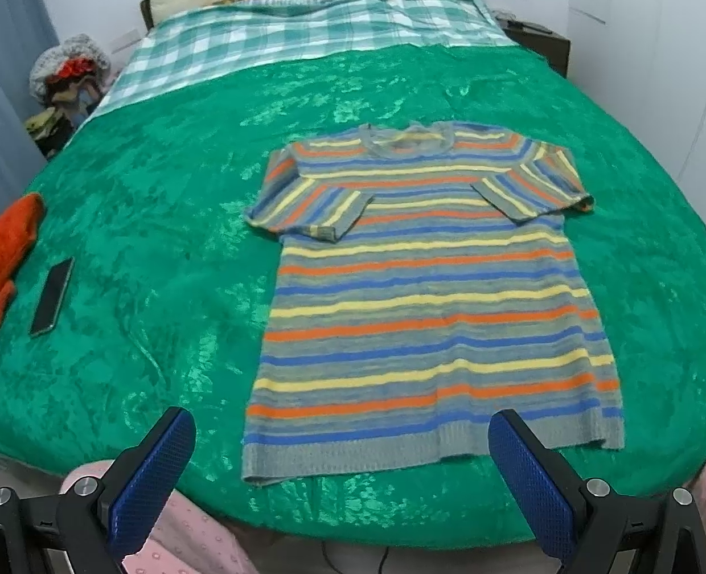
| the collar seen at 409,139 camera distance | 54.2 centimetres |
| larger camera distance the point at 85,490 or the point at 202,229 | the point at 202,229 |
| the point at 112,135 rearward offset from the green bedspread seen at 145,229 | 37.4 centimetres |
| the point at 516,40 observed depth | 131.4 centimetres |
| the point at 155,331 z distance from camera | 37.6 centimetres |
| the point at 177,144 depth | 69.4 centimetres |
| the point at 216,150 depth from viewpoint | 63.1 centimetres |
